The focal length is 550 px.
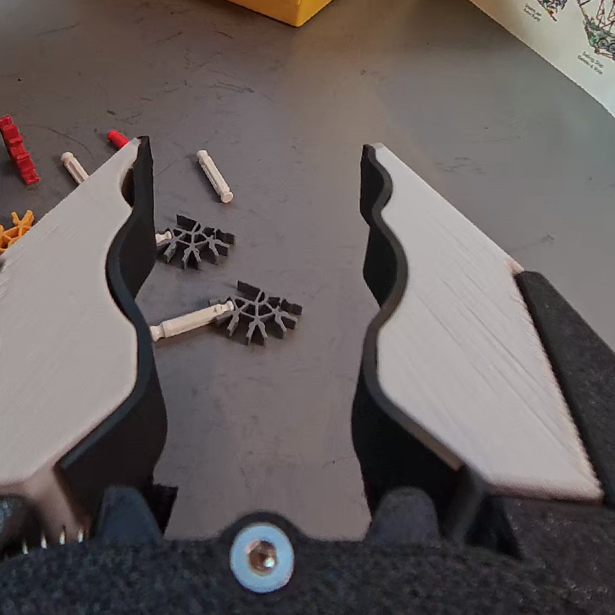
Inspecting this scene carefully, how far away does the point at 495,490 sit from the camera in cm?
6.9

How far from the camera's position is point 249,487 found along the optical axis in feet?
0.622

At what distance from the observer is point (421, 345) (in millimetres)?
83

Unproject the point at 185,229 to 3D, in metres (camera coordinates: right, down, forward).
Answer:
(-0.055, -0.037, 0.239)

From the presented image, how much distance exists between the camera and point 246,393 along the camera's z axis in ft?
0.674

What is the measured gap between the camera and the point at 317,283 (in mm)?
235

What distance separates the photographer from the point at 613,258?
10.47 inches

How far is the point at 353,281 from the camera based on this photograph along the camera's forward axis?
0.239 m

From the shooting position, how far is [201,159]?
0.258m

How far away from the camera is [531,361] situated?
82 mm

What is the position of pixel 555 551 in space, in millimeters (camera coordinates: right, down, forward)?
(25, 23, 64)
